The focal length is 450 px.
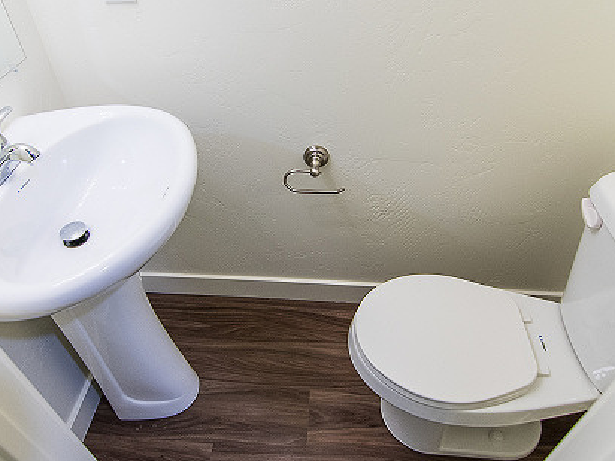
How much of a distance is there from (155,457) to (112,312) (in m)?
0.54

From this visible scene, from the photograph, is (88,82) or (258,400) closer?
(88,82)

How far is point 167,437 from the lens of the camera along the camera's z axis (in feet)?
4.40

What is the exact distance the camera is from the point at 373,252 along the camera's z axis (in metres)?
1.45

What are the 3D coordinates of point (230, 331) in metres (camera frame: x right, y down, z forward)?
(-0.27, 0.34, 1.57)

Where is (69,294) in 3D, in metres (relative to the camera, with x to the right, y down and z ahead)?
(-0.36, 0.09, 0.67)

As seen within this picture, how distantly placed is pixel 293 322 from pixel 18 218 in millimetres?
955

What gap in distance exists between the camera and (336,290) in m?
1.59

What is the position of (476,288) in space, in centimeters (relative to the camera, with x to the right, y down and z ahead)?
(43, 15, 120)

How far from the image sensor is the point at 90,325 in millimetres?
1035

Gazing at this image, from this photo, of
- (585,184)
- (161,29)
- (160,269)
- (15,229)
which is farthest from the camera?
(160,269)

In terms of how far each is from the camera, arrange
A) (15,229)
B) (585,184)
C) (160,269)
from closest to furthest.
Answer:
(15,229) → (585,184) → (160,269)

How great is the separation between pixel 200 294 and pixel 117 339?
59cm

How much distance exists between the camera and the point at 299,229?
4.66 ft

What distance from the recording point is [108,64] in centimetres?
110

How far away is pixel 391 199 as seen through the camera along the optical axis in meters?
1.30

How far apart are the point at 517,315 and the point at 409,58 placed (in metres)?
0.67

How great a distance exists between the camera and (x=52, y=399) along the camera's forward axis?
1213 millimetres

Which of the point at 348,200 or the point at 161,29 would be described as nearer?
the point at 161,29

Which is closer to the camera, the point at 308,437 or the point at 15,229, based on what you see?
the point at 15,229

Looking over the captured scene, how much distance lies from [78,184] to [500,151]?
3.37 feet

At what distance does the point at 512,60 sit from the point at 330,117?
0.43 metres

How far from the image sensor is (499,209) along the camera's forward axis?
1.29 m
